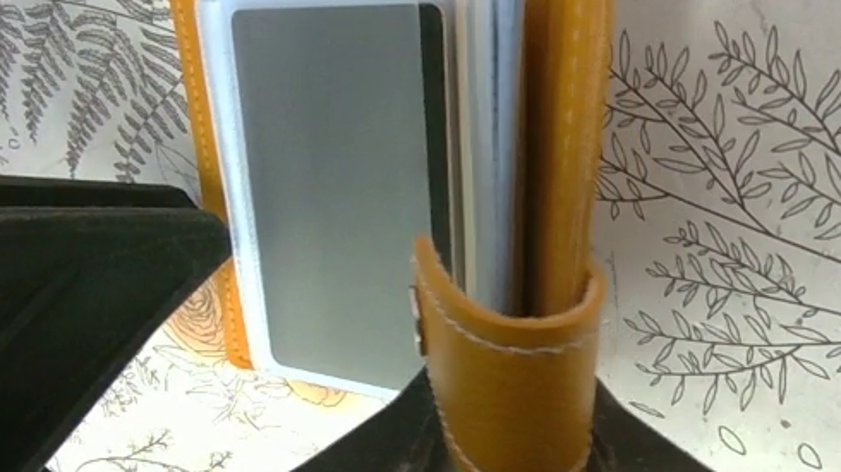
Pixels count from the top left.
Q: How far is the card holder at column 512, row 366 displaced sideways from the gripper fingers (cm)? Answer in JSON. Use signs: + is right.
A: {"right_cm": 0.1}
